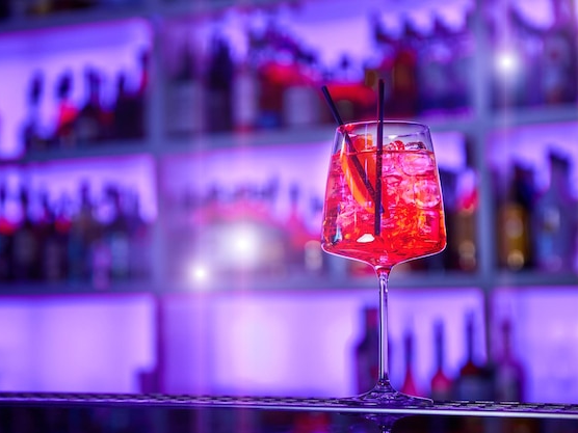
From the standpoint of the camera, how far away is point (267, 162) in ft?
8.09

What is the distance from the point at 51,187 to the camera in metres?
2.77

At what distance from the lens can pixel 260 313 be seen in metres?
2.55

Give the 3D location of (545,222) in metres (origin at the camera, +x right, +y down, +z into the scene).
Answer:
(0.62, 0.02, 2.14)

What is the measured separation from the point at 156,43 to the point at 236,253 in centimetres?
63

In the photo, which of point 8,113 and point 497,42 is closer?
point 497,42

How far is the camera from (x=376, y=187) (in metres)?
0.82

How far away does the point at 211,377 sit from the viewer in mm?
2442

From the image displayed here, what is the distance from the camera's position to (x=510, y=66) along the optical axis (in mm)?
2141

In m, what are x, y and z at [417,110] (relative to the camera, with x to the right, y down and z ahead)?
(0.33, -0.27, 2.23)

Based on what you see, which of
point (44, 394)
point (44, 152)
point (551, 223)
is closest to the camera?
point (44, 394)

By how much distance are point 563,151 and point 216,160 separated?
94cm

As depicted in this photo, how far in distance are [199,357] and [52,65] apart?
110 centimetres

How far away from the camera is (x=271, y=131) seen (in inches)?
91.5

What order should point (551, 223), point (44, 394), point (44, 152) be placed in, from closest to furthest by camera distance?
point (44, 394), point (551, 223), point (44, 152)

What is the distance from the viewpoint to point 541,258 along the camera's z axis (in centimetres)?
211

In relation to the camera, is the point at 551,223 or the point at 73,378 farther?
the point at 73,378

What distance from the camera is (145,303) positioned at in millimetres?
2653

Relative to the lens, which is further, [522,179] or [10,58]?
[10,58]

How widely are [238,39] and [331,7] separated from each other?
0.32 meters

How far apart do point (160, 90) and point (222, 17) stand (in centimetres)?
27

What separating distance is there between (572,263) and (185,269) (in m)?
1.02

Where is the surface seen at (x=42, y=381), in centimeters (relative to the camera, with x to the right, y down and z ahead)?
(-77, 52, 275)
